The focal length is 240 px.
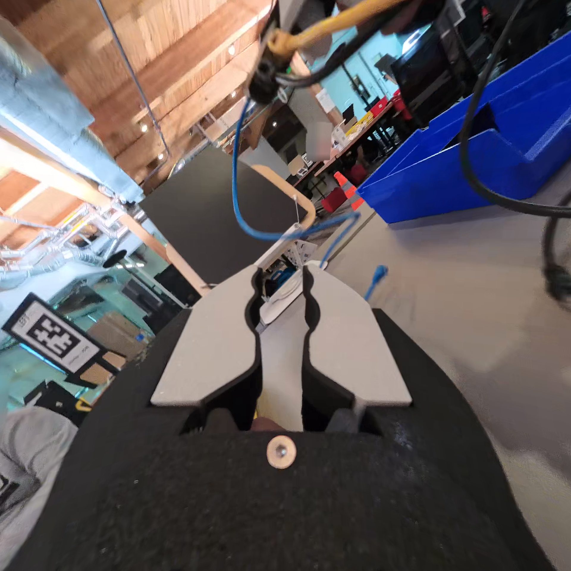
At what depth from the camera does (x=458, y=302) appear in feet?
0.824

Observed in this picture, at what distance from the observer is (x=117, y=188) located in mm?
3611

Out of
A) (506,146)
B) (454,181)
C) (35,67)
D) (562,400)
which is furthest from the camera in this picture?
(35,67)

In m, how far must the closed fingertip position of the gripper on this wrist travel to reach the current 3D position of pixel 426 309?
0.212

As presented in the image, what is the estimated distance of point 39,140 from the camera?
6.874 feet

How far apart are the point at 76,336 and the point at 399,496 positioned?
114.9cm

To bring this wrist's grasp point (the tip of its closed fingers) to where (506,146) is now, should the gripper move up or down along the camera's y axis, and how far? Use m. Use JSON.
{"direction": "up", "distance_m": 0.139}

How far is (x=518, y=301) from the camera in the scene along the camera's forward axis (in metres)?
0.208

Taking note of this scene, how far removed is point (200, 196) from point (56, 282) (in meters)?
5.466

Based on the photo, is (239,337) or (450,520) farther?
(239,337)

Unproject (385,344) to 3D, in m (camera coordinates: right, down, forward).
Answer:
(0.033, 0.019, 0.078)

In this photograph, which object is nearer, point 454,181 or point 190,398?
point 190,398

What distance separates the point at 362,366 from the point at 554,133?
1.247ft

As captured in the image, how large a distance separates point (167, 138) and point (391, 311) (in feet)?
18.982

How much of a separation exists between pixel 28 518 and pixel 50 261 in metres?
5.015

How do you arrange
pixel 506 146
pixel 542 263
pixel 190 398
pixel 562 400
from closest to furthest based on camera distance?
pixel 190 398 < pixel 562 400 < pixel 542 263 < pixel 506 146

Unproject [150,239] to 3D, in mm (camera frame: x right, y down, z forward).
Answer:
(-2632, -889, 4665)

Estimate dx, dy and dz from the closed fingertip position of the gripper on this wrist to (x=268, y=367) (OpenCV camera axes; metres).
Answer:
(-0.029, 0.158, 0.291)

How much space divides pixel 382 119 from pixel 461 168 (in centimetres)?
335.1

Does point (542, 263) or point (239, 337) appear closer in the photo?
point (239, 337)

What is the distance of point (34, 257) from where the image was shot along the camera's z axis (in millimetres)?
4007

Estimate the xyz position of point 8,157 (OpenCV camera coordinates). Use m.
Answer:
(-2.675, -1.234, 2.314)

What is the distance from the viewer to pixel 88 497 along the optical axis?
0.046m

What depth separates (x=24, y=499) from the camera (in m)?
0.779

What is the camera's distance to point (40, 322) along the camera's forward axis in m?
0.856

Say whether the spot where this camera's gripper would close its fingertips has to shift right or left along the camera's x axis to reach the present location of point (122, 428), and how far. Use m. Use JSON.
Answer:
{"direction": "left", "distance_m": 0.037}

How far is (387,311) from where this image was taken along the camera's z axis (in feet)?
1.051
